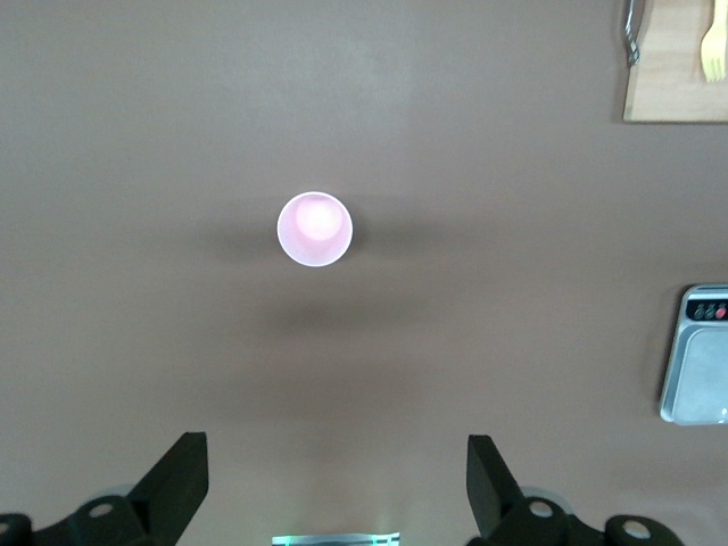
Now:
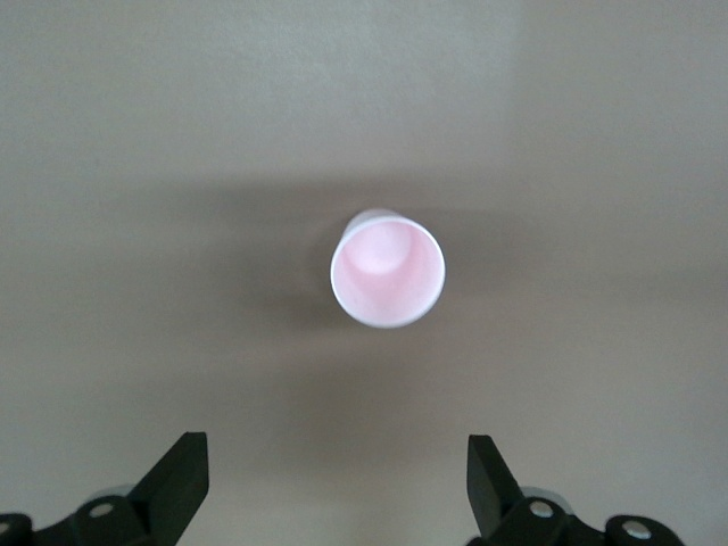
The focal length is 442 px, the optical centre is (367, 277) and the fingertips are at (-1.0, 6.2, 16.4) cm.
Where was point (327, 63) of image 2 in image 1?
[283, 94]
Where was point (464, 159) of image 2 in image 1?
[379, 159]
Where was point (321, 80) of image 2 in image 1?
[279, 105]
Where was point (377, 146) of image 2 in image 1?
[317, 150]
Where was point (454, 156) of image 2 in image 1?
[371, 157]
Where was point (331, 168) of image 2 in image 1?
[286, 165]
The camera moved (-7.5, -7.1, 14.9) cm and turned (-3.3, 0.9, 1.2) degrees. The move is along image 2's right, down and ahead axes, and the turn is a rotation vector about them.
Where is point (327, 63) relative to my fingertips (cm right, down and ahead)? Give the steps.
In image 1: (283, 94)
Lens distortion: small
With the camera's turn undone = (283, 94) rotated by (3.3, -0.9, -1.2) degrees = (269, 65)
Parallax in x = 269 - 327 = -58 px
Pixels from centre = 269 - 367 = -98 px
Depth = (focal length * move right - pixels from centre * move ahead) / parallax = (442 * (-7.5) - (-98) * 14.9) / (-58) = (-3315 - (-1460.2)) / (-58) = -1854.8 / (-58) = 32.0 cm
Right of the camera ~ -3.0 cm
Down from the camera ~ -15.7 cm
Offset = (right, down, depth) - fingertips = (-3.0, -15.7, 32.0) - (-1.0, 6.2, 16.4) = (-2.0, -21.9, 15.6) cm
Between the fingers? no
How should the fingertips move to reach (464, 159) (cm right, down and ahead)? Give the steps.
In image 1: (379, 159)
Lens distortion: small
With the camera's turn undone = (379, 159) rotated by (3.3, -0.9, -1.2) degrees = (369, 131)
Parallax in x = 369 - 464 = -95 px
Pixels from centre = 369 - 367 = 2 px
Depth = (focal length * move right - pixels from centre * move ahead) / parallax = (442 * (-7.5) - 2 * 14.9) / (-95) = (-3315 - 29.8) / (-95) = -3344.8 / (-95) = 35.2 cm
Right of the camera = (x - centre x) * depth / focal length = (464 - 367) * 35.2 / 442 = 7.7 cm
Down from the camera = (y - centre y) * depth / focal length = (159 - 277) * 35.2 / 442 = -9.4 cm
Offset = (right, down, depth) - fingertips = (7.7, -9.4, 35.2) - (-1.0, 6.2, 16.4) = (8.7, -15.6, 18.8) cm
Between the fingers? no
